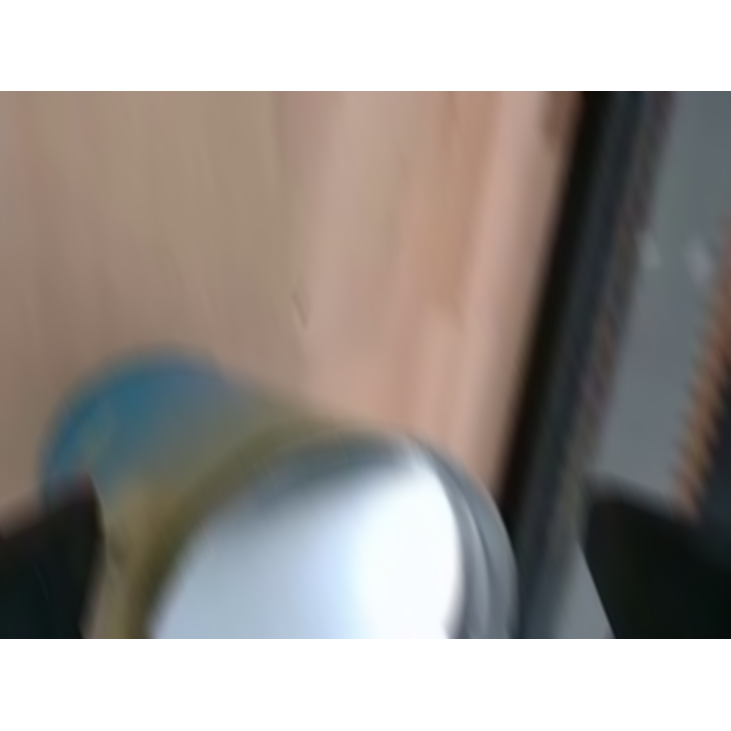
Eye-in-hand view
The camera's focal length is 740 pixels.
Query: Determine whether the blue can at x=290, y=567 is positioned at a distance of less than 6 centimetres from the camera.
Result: No.
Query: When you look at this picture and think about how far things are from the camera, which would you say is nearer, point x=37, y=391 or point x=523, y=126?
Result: Point x=37, y=391, it seems.
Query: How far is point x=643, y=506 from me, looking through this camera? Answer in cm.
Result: I'd say 10.1 centimetres.
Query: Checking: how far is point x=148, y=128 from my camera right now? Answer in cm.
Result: Maybe 18.3 centimetres.
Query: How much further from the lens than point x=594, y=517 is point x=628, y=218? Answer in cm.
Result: About 20.9 centimetres.
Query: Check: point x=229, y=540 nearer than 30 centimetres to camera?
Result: Yes.
